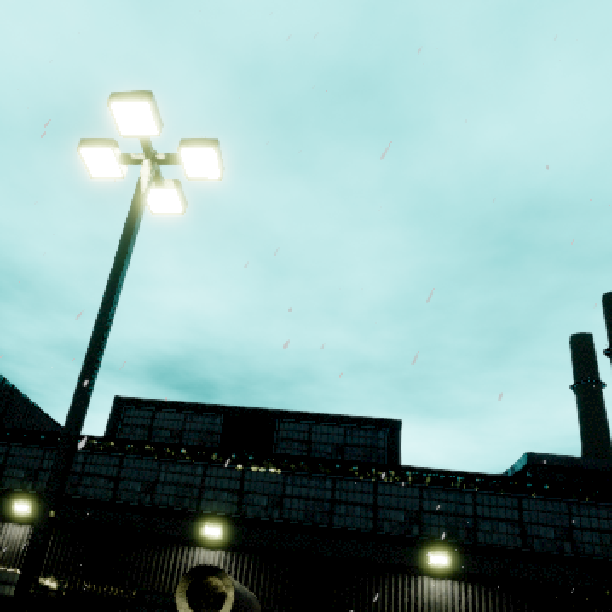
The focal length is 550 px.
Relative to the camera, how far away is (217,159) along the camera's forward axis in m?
9.30

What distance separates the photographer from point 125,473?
623 inches

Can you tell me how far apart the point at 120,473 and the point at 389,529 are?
26.9 feet

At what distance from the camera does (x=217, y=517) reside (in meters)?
14.9

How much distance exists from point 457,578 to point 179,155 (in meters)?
12.4

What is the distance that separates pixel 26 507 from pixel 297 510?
26.7 feet

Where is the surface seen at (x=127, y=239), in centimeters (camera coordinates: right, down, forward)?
(-284, -99, 845)

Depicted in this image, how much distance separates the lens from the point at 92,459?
16087 mm

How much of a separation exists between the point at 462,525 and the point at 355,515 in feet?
9.52

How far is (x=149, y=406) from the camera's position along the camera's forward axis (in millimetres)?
20137

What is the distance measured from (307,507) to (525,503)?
5989 mm

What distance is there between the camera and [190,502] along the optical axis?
15.3 metres

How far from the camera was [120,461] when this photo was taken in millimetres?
16048

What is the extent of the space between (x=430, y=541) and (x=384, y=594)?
6.24 ft

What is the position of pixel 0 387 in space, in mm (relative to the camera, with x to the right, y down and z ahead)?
(-19260, 5232, 31928)

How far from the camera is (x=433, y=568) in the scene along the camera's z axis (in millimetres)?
14189

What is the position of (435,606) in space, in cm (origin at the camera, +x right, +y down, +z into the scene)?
(329, 781, 1367)

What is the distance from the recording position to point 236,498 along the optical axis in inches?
606
